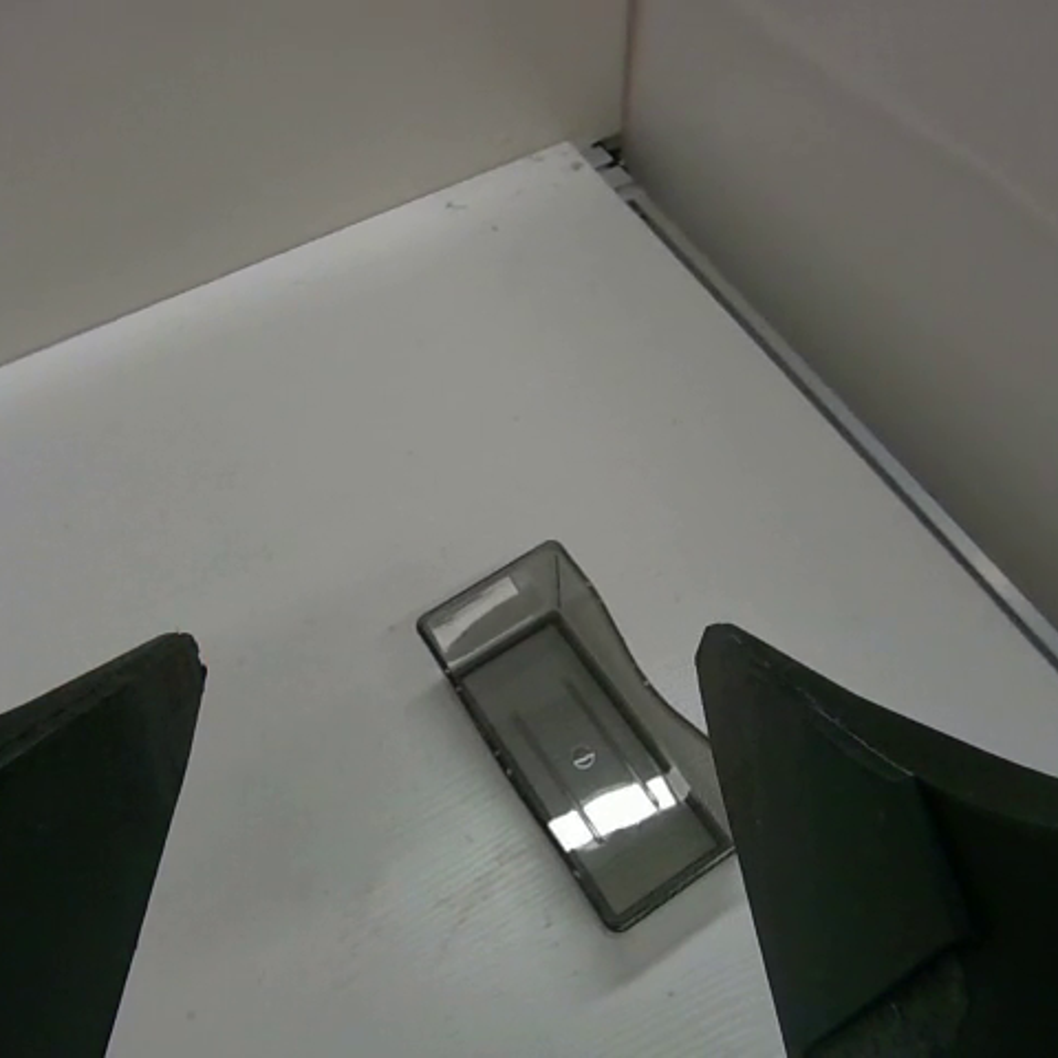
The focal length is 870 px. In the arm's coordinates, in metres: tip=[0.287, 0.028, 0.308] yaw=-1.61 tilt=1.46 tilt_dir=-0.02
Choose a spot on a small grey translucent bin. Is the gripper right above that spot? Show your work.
Small grey translucent bin: pixel (602, 761)
Where the gripper would land: (551, 932)
Offset right in the picture ≈ 0.029 m
Offset up in the picture ≈ 0.076 m
Picture right, in the arm's axes = (cos(yaw), sin(yaw)) = (cos(-1.61), sin(-1.61)) = (-0.039, -0.999)
Picture up, in the arm's axes = (-sin(yaw), cos(yaw)) = (0.999, -0.039)
Move = offset right × picture right + offset up × picture up = 0.029 × (-0.039, -0.999) + 0.076 × (0.999, -0.039) = (0.075, -0.032) m
Goal = tip + move = (0.287, 0.028) + (0.075, -0.032) = (0.362, -0.004) m
Length of the move = √(0.075² + (-0.032)²) = 0.082 m
Lined up (within 0.02 m)? 0.082 ≥ 0.02, so no
